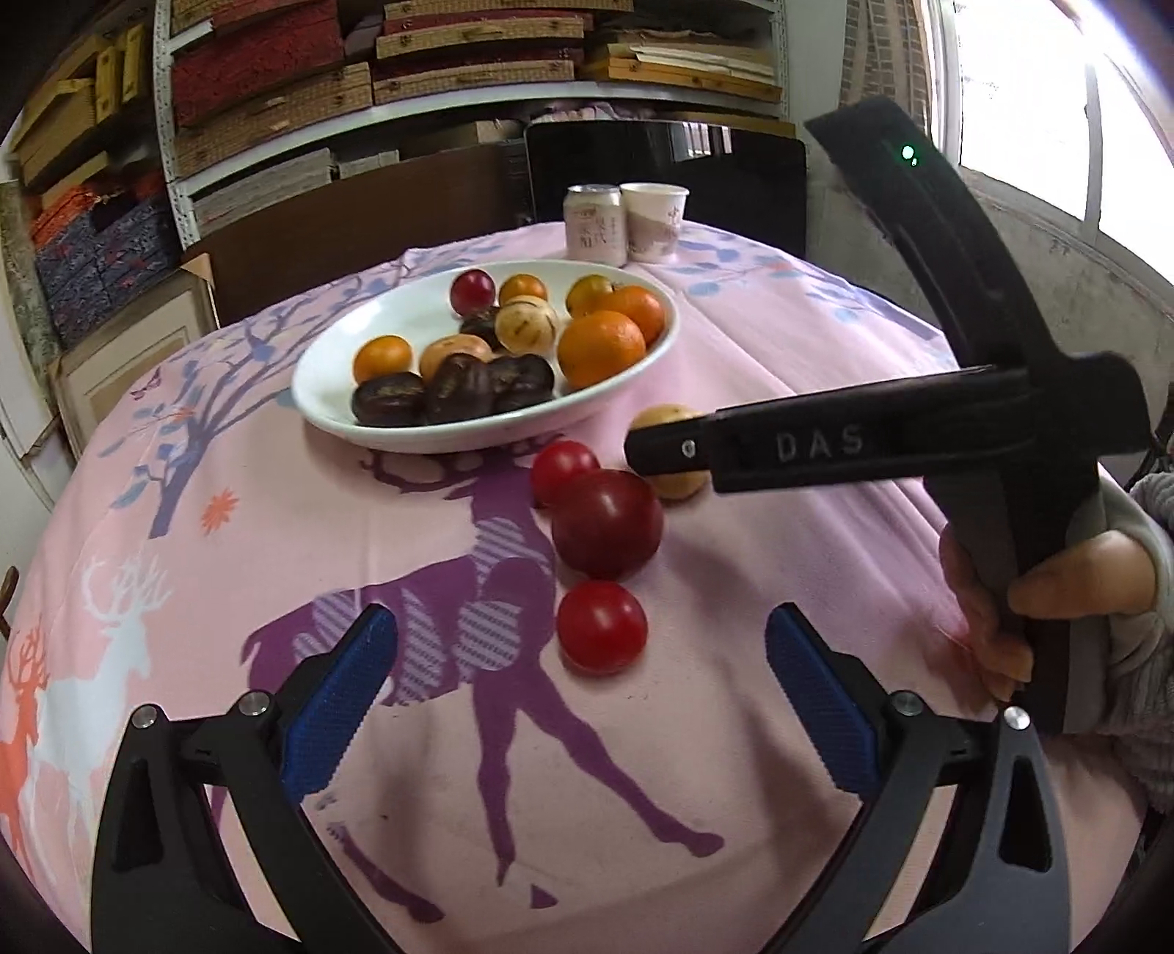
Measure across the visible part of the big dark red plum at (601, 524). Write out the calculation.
Actual size ≈ 4.0 cm
Endpoints: (550, 524), (663, 524)
Size in the image = 663 − 550 = 113 px
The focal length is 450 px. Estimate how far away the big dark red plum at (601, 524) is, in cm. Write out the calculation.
Distance from the camera = focal length × actual size ÷ size in the image = 450 × 4.0 ÷ 113 = 15.9 cm
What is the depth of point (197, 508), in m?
0.207
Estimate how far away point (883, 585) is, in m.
0.153
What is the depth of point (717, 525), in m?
0.187
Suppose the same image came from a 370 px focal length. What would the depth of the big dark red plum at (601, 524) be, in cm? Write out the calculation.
Distance from the camera = focal length × actual size ÷ size in the image = 370 × 4.0 ÷ 113 = 13.1 cm
